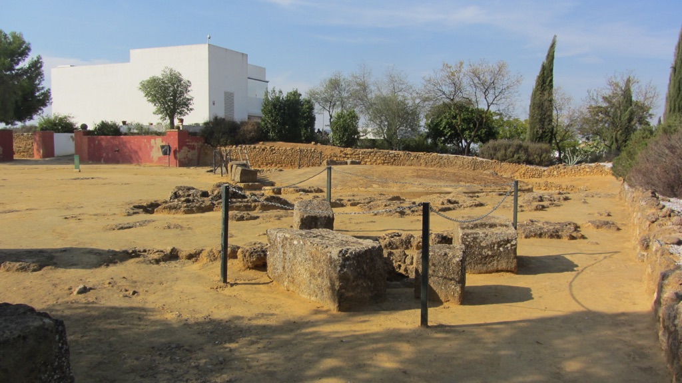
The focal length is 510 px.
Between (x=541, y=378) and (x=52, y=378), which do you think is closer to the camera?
(x=52, y=378)

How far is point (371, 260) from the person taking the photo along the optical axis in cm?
552

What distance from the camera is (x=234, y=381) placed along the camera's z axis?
3830 millimetres

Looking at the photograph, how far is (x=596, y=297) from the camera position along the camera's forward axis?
6086mm

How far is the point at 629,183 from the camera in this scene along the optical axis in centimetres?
1543

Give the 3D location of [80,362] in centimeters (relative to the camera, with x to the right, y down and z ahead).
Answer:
(-205, 134, 401)

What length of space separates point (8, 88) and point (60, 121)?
6247 millimetres

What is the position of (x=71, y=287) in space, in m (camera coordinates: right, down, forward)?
(-3.08, 1.10, 5.83)

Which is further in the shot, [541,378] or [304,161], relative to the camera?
[304,161]

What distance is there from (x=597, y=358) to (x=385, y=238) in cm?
427

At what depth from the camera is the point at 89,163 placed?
31.5m

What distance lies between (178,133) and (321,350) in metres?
27.6

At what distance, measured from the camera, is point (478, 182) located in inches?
917

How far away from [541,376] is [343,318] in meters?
1.94

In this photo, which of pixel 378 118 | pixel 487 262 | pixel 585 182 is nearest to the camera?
pixel 487 262

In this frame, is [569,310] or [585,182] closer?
[569,310]

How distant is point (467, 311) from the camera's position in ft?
18.2

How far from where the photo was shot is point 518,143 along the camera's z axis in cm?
2962

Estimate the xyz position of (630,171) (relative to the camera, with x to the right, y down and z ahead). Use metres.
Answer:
(9.17, -0.64, 16.17)

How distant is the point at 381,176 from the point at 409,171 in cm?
196

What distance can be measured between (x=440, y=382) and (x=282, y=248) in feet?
8.84

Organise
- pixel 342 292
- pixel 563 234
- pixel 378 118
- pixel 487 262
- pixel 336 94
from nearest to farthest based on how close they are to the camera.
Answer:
pixel 342 292 → pixel 487 262 → pixel 563 234 → pixel 378 118 → pixel 336 94

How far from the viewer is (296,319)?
16.9 ft
